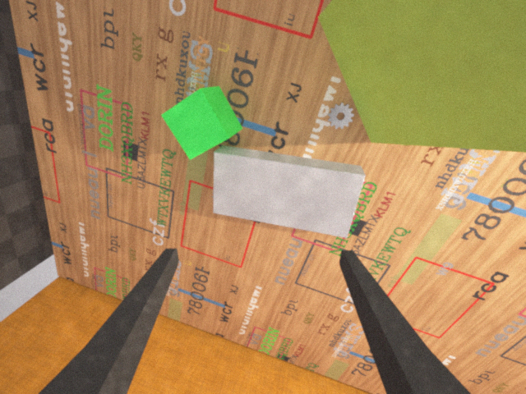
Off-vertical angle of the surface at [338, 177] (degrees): 90°
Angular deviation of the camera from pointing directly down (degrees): 28°
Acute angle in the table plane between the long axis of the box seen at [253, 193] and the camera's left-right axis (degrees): 5°
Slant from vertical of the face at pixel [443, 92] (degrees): 23°
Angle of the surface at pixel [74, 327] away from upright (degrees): 0°
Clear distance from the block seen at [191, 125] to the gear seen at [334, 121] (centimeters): 11 centimeters
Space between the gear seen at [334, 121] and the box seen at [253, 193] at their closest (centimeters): 4 centimeters
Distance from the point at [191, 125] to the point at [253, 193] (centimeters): 11 centimeters
